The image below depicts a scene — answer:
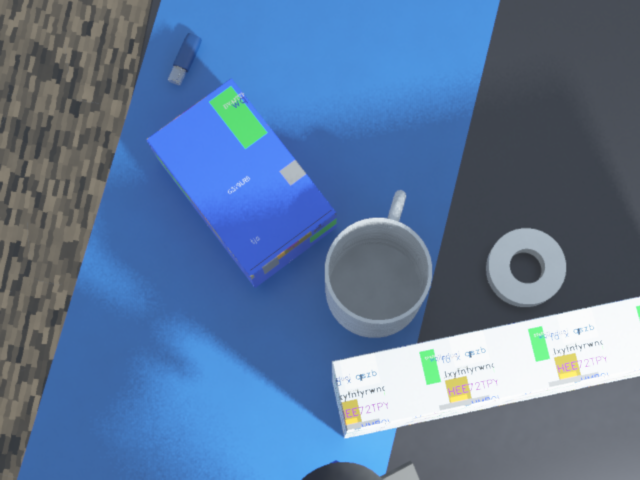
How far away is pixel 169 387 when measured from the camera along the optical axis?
3.396 feet

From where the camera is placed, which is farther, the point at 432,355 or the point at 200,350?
the point at 200,350

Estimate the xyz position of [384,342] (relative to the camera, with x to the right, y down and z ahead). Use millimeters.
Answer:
(58, 93, 1041)

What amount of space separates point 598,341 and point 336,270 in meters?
0.28

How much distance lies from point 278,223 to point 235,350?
0.13 m

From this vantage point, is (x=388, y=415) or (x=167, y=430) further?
(x=167, y=430)

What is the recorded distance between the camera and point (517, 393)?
0.84 meters

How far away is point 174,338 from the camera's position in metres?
1.04

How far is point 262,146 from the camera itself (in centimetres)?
101.2

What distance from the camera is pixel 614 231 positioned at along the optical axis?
105.8cm

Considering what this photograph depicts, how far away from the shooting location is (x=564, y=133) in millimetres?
1077

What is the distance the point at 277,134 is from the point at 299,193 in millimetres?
99

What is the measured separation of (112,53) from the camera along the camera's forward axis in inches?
77.02

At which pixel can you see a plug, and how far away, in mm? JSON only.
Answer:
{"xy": [185, 58], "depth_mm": 1081}

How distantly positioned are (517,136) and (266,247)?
0.27m

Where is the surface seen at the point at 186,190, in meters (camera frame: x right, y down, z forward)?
(-0.117, -0.043, 1.005)

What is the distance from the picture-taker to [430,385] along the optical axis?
839mm

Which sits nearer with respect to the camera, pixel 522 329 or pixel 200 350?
pixel 522 329
